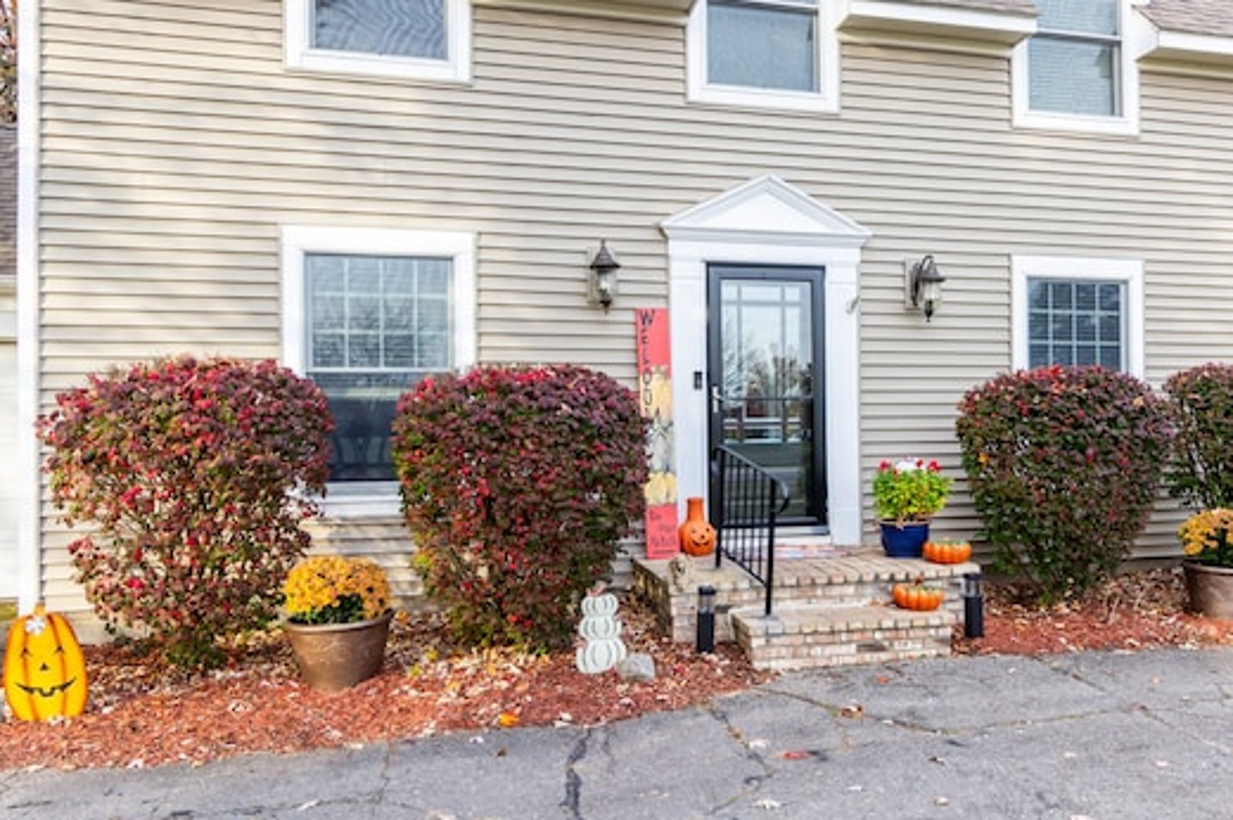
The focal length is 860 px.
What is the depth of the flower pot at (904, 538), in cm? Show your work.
Opposite edges: (880, 538), (929, 538)
Actual size ≈ 32.3 cm
Apparent size = 929 - 880 = 49 px
Distance = focal length · actual size / apparent size = 860 · 32.3 / 49 = 566.9 cm
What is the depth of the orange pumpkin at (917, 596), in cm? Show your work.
Opposite edges: (891, 596), (944, 599)
Actual size ≈ 31.7 cm
Apparent size = √((944 - 891)² + (599 - 596)²) = 53 px
Distance = focal length · actual size / apparent size = 860 · 31.7 / 53 = 514.4 cm
